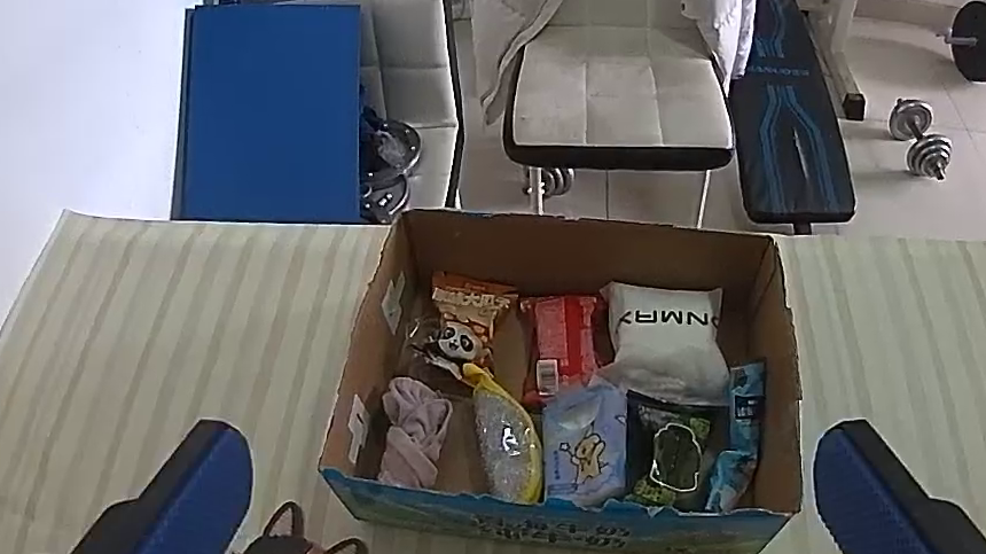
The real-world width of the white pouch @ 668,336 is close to 8.7 cm.
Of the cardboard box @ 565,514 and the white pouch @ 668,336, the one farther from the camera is the white pouch.
